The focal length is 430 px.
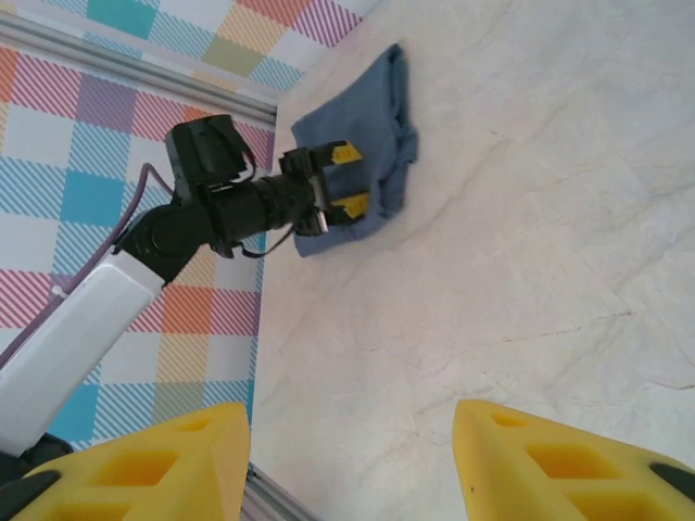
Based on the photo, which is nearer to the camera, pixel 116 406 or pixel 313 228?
pixel 313 228

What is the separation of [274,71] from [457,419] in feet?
2.60

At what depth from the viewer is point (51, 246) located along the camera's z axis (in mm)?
674

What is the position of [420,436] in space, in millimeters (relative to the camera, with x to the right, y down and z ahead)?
(80, 178, 432)

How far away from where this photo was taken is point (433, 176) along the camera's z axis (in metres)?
0.46

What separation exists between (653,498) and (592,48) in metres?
0.38

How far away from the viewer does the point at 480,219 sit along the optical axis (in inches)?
15.90

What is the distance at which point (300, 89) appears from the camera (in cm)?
77.5

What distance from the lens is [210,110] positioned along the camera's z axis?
0.85m

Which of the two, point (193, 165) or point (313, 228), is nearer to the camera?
point (193, 165)

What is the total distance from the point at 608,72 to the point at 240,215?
33.5 centimetres

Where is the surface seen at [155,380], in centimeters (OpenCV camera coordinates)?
(-32.7, 20.8, 74.3)

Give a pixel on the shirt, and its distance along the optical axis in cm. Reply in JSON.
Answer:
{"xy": [375, 104], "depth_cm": 53.9}

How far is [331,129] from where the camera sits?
62.0 centimetres

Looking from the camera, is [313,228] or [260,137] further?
[260,137]

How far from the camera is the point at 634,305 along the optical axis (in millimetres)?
287

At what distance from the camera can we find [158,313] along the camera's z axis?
757 millimetres

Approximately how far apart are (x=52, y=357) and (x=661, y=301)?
447mm
